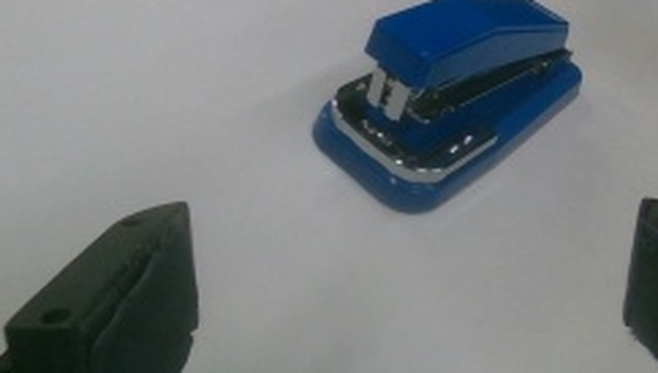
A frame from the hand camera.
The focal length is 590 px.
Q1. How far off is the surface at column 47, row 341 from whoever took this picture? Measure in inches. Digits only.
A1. 2.5

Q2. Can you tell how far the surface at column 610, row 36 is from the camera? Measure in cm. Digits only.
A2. 32.6

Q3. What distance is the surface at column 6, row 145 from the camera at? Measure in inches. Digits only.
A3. 7.8

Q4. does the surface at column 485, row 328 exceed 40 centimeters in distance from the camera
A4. no

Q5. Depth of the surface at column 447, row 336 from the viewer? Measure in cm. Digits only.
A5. 17.8

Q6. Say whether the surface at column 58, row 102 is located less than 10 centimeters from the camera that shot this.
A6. no

